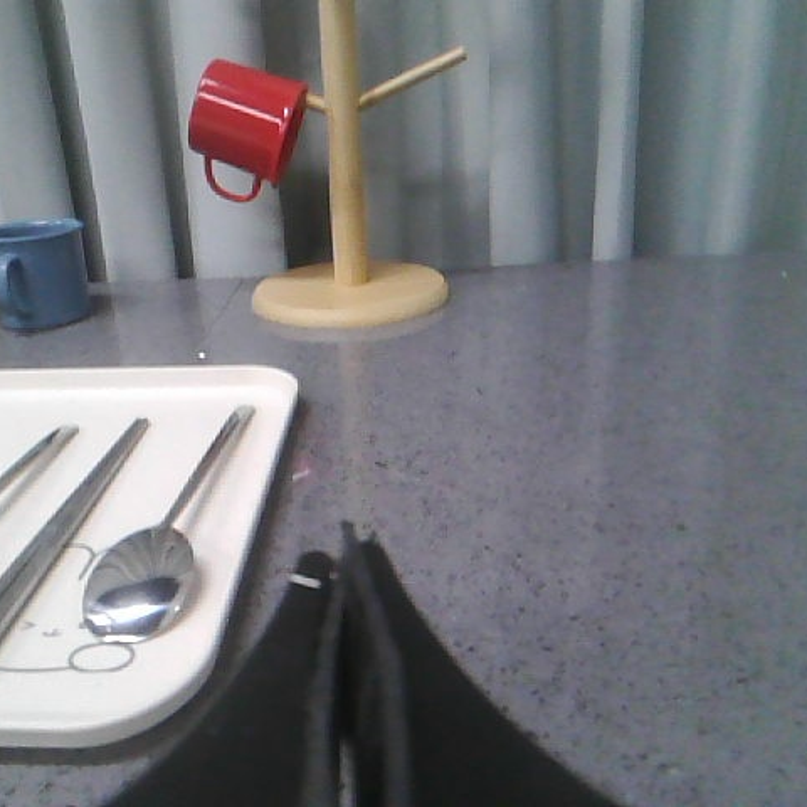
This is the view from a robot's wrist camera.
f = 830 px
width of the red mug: 7cm
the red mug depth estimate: 56cm
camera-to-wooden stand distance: 61cm
